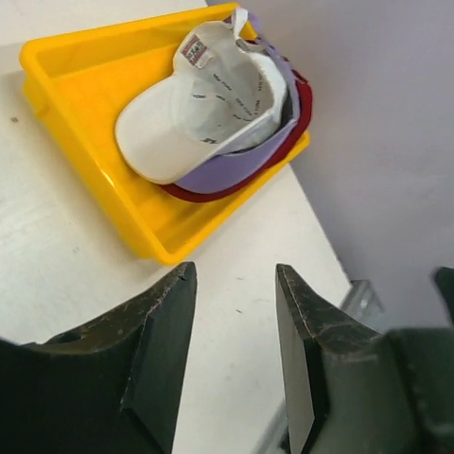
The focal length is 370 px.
To grab the yellow tray @ (83, 75), should the gripper move toward the left or right side of the image?
A) left
B) right
A
If the image gets a direction arrow showing which way the gripper must move to reach the white hat, does it point right or left?
A) right
B) left
B
